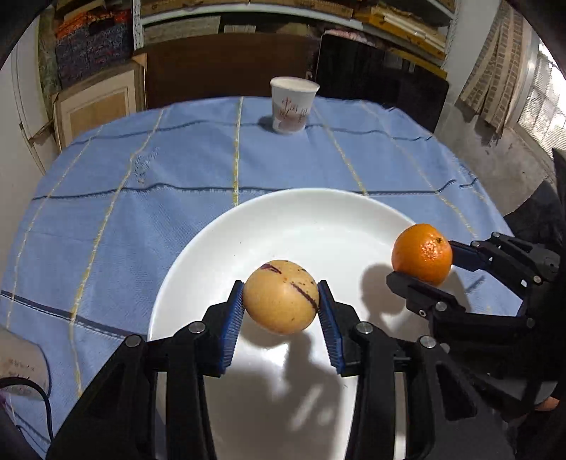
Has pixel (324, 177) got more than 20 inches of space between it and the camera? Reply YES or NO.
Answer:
NO.
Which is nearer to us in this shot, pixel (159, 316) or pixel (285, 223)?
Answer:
pixel (159, 316)
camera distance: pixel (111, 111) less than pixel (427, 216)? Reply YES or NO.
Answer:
NO.
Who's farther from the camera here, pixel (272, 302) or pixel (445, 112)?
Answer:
pixel (445, 112)
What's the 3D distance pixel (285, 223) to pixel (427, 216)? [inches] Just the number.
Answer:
8.2
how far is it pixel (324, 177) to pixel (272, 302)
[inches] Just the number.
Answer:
8.1
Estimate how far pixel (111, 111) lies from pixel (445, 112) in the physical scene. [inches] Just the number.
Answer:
83.6
